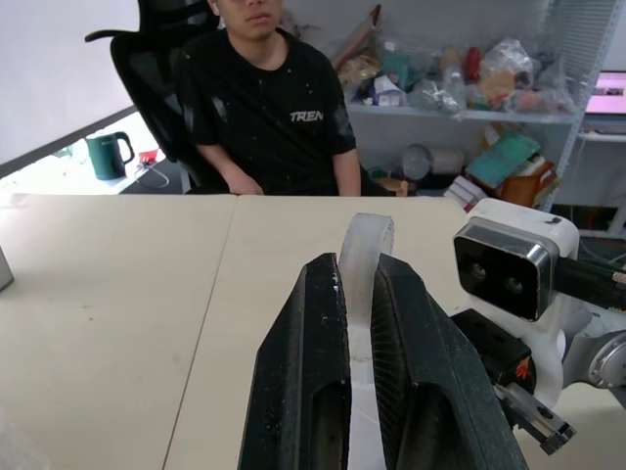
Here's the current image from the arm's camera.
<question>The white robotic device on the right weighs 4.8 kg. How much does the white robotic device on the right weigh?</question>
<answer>The white robotic device on the right weighs 4.8 kg.</answer>
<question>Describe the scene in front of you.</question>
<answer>Your black gripper fingers hold a whitish strip above a pale table, with another robotic device to the right. A person in dark clothing sits on the far side of the table beside a black chair. Behind them are shelves crowded with plastic bags and assorted items.</answer>
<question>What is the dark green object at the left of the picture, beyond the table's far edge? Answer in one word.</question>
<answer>Mug</answer>
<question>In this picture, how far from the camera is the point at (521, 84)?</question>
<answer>About 144.6 cm.</answer>
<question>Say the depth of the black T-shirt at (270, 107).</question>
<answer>About 90.5 cm.</answer>
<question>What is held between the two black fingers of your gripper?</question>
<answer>A whitish, translucent strip</answer>
